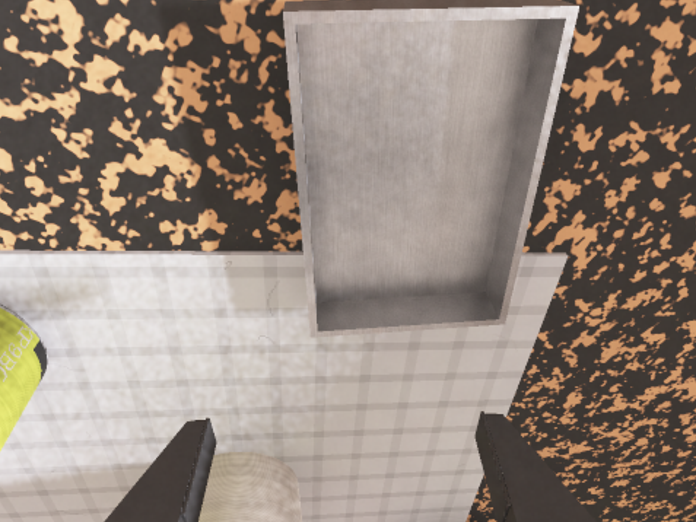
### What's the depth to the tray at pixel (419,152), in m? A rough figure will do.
0.15 m.

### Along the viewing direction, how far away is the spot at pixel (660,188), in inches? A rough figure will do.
7 in.

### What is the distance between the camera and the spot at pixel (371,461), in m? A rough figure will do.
0.25 m.

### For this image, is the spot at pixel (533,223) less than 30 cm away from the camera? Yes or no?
Yes.

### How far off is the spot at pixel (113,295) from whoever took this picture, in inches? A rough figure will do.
7 in.

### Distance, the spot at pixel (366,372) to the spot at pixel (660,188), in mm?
132 mm.

